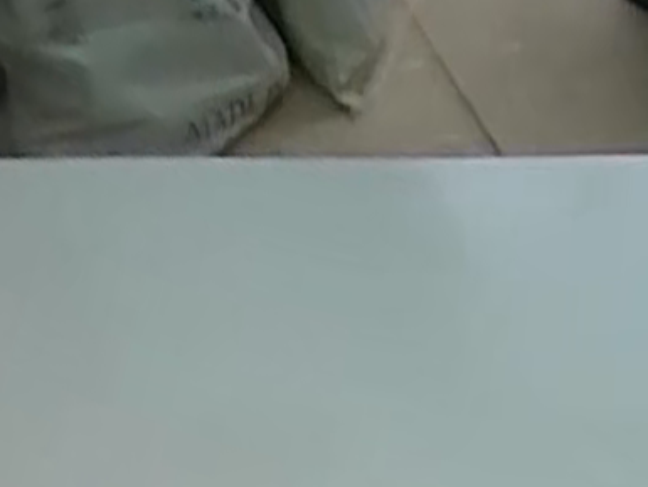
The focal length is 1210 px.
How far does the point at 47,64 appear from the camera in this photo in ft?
4.11

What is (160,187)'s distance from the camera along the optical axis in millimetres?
528

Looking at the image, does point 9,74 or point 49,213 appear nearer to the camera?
point 49,213

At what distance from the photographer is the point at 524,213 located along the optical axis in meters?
0.57

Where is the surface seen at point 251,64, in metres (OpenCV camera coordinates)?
(-0.081, -0.199, 1.358)

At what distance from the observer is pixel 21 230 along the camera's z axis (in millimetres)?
556

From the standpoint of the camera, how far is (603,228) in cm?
57.4

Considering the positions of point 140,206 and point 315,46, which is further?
point 315,46

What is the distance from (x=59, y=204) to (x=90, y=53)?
69.4cm

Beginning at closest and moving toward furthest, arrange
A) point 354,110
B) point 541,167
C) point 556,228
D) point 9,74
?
point 541,167 < point 556,228 < point 9,74 < point 354,110

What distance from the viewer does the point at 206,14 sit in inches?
52.25

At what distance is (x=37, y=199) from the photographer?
0.54 meters

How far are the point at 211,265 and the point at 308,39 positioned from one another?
4.036 ft

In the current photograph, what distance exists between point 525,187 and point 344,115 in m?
1.10

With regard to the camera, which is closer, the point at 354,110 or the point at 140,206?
the point at 140,206

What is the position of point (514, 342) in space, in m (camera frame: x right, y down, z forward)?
(0.110, 0.057, 0.699)

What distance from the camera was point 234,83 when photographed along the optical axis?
1.37m

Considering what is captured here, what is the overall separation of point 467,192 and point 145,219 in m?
0.14

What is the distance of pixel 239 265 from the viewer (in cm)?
52.5

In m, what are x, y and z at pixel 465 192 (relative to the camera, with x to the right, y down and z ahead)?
(0.063, -0.023, 0.546)

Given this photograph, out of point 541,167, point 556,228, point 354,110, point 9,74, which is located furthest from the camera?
point 354,110

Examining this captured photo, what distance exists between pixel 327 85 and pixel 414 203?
1.05 metres

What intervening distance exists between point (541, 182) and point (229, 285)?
0.14m
